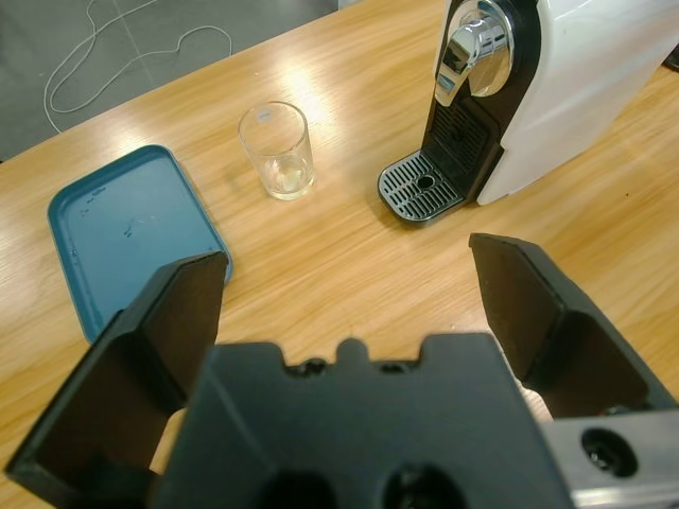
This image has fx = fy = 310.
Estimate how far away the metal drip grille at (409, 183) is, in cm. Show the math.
Real size ~ 8.1 cm
Opposite edges: (393, 163), (436, 215)
Apparent size = sqrt((436 - 393)**2 + (215 - 163)**2) = 67 px
Depth = focal length * real size / apparent size = 310 * 8.1 / 67 = 37.5 cm
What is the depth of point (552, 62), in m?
0.200
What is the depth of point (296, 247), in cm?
36.7
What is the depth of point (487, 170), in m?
0.308
